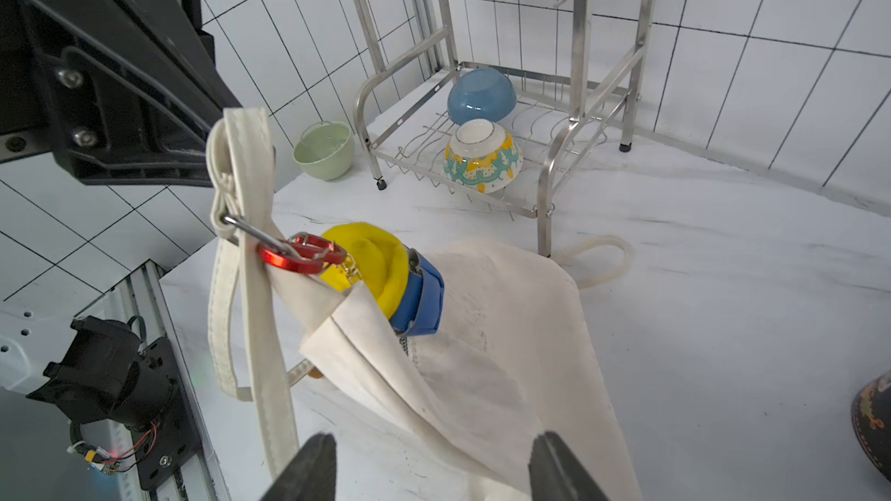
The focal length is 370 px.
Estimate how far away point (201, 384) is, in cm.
49.1
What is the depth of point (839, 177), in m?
0.437
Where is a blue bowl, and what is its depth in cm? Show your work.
Pixel: (482, 96)
Edge pixels: (448, 98), (514, 91)
Apparent span = sqrt((514 - 448)**2 + (98 - 91)**2) = 66 px
True span ~ 10.5 cm
Distance = focal length * true span / apparent span = 370 * 10.5 / 66 = 58.9 cm
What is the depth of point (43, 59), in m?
0.119
